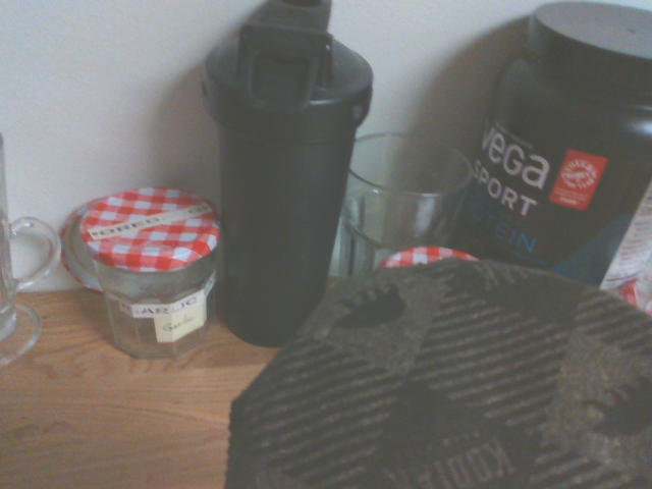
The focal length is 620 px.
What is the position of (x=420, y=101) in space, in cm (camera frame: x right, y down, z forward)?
(7.1, -10.5, 47.1)

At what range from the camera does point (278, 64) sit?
33.9 cm

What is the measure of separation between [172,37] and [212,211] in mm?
120

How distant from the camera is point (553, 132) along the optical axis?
1.237 feet

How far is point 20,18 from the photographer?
15.35 inches

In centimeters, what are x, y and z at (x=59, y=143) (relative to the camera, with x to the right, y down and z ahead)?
(-18.9, -6.8, 44.0)

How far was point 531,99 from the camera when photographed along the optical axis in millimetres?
384

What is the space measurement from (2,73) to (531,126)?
342 millimetres

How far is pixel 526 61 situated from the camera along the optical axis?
0.40 meters

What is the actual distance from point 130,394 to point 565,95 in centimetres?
34.0

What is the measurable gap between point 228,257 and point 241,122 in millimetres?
123

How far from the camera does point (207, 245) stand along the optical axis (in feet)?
1.36

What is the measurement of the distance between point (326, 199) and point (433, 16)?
0.15m

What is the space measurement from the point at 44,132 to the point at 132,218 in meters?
0.09

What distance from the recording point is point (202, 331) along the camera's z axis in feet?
1.52

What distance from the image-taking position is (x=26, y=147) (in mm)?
438

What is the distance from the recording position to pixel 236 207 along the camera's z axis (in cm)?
40.4

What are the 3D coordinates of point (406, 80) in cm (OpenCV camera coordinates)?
(5.9, -11.7, 45.8)
